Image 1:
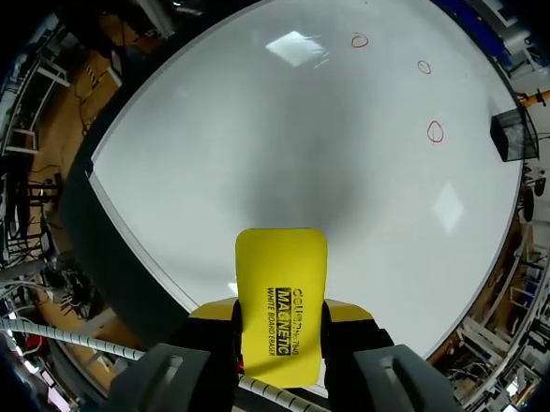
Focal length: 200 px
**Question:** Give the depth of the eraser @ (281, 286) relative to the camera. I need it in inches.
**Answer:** Roughly 3.4 inches

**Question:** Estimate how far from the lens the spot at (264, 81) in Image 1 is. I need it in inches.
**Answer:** Roughly 7.0 inches

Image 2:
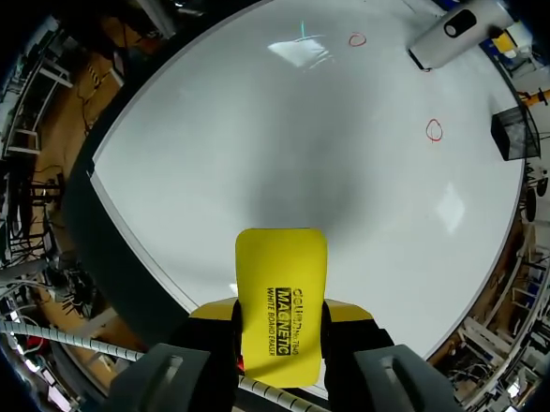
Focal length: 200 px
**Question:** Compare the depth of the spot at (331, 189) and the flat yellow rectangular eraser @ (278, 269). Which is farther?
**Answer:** The spot at (331, 189)

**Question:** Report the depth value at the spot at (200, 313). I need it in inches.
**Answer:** Roughly 3.0 inches

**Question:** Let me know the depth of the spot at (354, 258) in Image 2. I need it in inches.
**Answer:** Roughly 7.0 inches

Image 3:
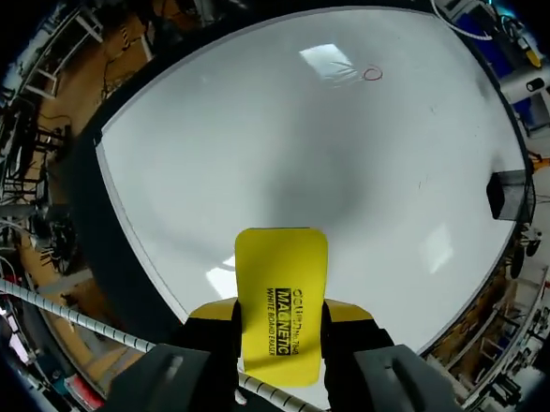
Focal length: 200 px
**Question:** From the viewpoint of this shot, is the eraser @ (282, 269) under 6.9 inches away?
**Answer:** Yes

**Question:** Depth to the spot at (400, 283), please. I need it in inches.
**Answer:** Roughly 7.7 inches

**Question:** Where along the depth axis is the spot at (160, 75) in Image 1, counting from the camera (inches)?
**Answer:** Roughly 7.1 inches

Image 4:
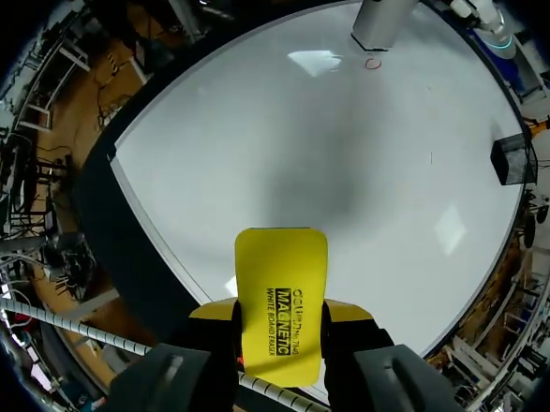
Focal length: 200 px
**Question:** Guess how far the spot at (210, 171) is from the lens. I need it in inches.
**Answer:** Roughly 8.2 inches

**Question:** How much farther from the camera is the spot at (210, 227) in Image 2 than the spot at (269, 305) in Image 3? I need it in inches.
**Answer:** 3.7 inches

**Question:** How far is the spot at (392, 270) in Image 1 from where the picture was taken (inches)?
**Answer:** Roughly 6.9 inches

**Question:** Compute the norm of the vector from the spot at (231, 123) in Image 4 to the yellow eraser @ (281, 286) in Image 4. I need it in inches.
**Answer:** Roughly 7.4 inches

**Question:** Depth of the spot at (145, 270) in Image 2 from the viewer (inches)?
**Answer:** Roughly 7.4 inches

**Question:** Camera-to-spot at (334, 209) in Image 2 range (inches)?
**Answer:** Roughly 7.0 inches

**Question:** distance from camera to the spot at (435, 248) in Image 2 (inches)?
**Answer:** Roughly 6.8 inches

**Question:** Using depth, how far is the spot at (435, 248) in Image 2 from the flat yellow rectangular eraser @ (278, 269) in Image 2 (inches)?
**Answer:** Roughly 8.2 inches

